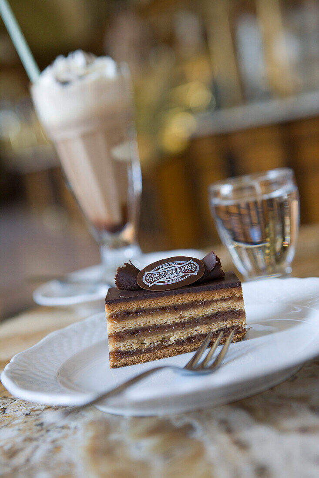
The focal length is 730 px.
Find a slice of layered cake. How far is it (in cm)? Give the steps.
Position in the image: (171, 309)
Endpoints: (107, 328), (240, 287)
Span in the image = sqrt((240 - 107)^2 + (328 - 287)^2) = 139 px
Actual span: about 8.9 cm
Distance = focal length * actual span / span in the image = 730 * 8.9 / 139 = 46.7 cm
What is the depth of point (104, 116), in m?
0.681
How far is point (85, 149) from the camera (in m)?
0.684
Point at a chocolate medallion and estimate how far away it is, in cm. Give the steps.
Position in the image: (170, 273)
Endpoints: (137, 280), (204, 267)
Span in the image = sqrt((204 - 137)^2 + (280 - 267)^2) = 68 px
Actual span: about 4.3 cm
Distance = focal length * actual span / span in the image = 730 * 4.3 / 68 = 46.2 cm
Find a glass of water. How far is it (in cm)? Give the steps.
Position in the image: (258, 221)
Endpoints: (251, 174), (266, 277)
Span in the image = sqrt((266 - 251)^2 + (277 - 174)^2) = 104 px
Actual span: about 8.2 cm
Distance = focal length * actual span / span in the image = 730 * 8.2 / 104 = 57.6 cm
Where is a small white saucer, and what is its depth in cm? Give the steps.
Position in the image: (93, 290)
Endpoints: (36, 302), (199, 250)
Span in the image = sqrt((199 - 36)^2 + (302 - 250)^2) = 171 px
Actual span: about 15.5 cm
Distance = focal length * actual span / span in the image = 730 * 15.5 / 171 = 66.2 cm
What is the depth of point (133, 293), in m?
0.462
